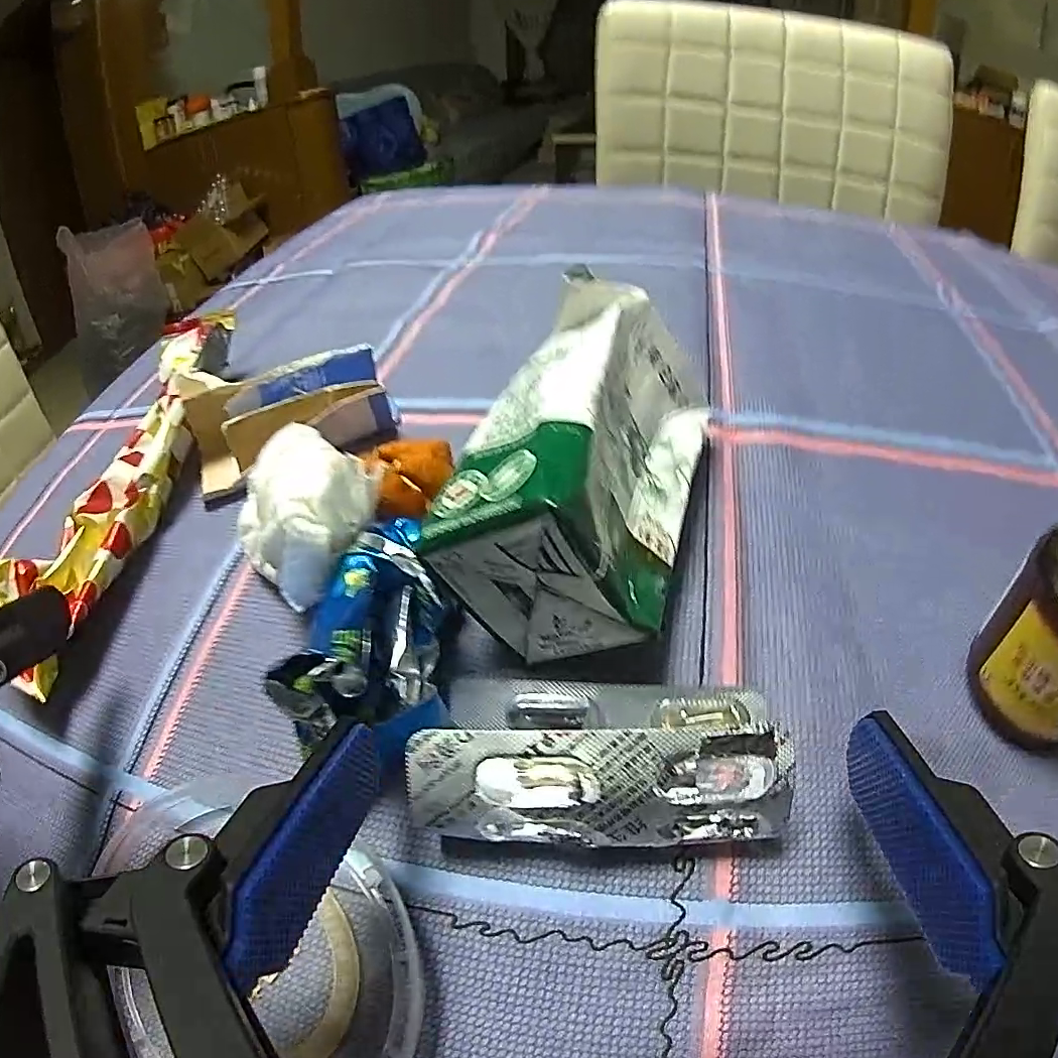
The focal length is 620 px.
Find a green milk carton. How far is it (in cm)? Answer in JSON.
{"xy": [555, 526], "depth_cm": 11.7}
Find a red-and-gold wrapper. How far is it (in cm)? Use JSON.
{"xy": [113, 517], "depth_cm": 17.3}
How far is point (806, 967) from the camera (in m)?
0.103
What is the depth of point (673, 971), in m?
0.105
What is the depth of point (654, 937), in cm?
11.0
